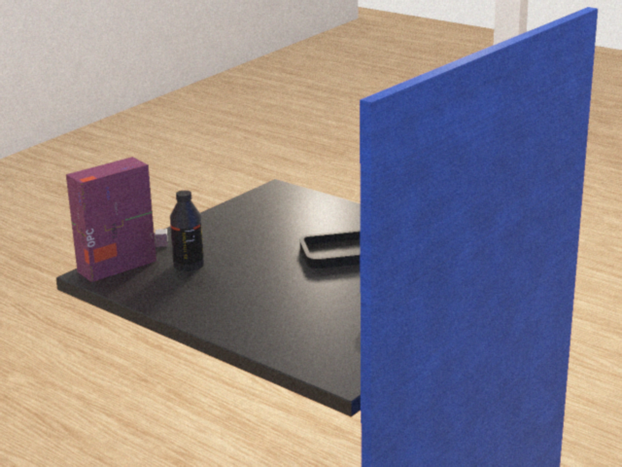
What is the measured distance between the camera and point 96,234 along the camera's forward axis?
84.15 inches

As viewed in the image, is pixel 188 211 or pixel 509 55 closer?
pixel 509 55

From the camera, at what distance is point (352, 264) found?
7.243ft

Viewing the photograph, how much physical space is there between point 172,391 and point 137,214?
1.214m

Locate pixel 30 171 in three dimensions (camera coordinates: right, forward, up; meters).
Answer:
(-1.215, 4.933, 0.267)

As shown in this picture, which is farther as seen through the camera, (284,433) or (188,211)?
(284,433)

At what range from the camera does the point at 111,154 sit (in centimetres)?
511.2

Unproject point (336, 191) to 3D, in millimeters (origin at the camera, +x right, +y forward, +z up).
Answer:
(105, 4656, 173)

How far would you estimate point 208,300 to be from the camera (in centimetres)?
208.8

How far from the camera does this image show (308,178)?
4791 mm

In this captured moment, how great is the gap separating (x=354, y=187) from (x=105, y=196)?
2.631 m

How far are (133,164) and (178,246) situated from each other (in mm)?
177

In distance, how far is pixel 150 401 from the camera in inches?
127.70

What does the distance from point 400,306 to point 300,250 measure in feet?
1.884

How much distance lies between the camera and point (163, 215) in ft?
14.646

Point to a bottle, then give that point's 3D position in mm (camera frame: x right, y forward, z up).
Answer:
[186, 233], at (-238, 2166, -1)

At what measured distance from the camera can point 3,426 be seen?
3.142 m
